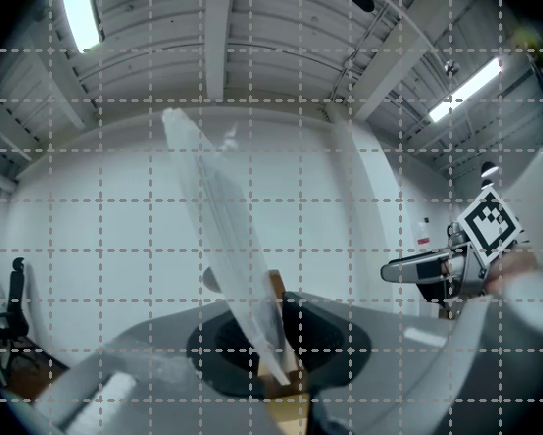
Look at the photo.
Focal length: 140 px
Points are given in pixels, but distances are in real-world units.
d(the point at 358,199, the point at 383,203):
23 cm
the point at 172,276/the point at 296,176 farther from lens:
the point at 296,176
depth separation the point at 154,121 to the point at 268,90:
28 cm
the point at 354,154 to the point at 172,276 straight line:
181 cm
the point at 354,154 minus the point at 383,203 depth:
16 cm
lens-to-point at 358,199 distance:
120 cm
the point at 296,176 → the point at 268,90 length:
113 cm
